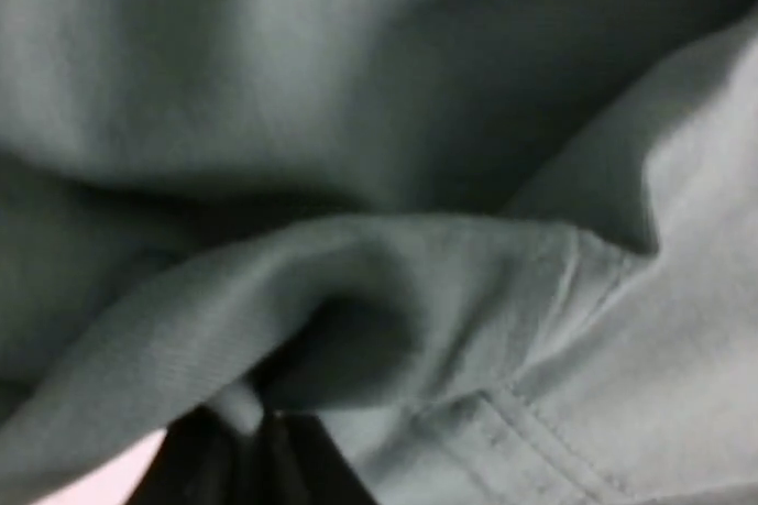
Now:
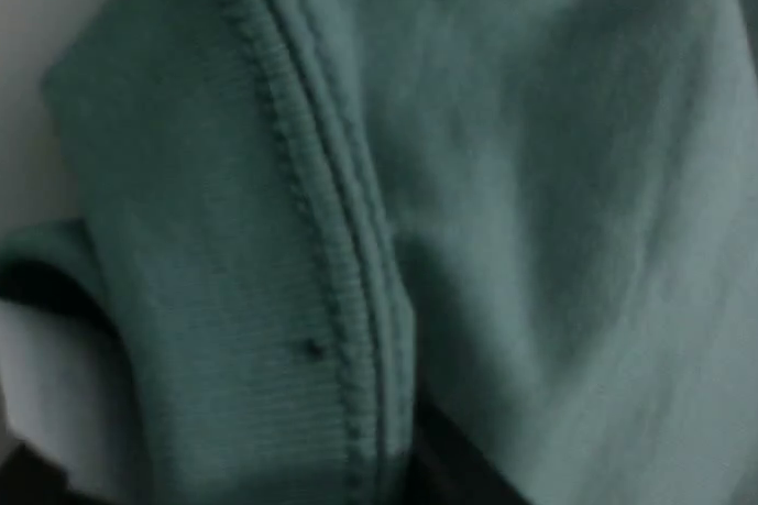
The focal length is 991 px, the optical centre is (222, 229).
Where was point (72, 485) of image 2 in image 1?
on the gripper
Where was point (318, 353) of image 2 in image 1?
moved
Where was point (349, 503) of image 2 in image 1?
moved
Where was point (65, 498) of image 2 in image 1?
on the gripper
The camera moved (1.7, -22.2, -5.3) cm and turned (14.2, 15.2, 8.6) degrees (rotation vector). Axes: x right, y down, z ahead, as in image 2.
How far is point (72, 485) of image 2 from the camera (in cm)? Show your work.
Match in image 1: it moves with the camera, so can't triangulate
Depth by eye ≈ 9.5 cm
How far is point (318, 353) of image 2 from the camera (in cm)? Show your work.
Match in image 1: it moved, so can't triangulate
Depth by eye ≈ 9.2 cm
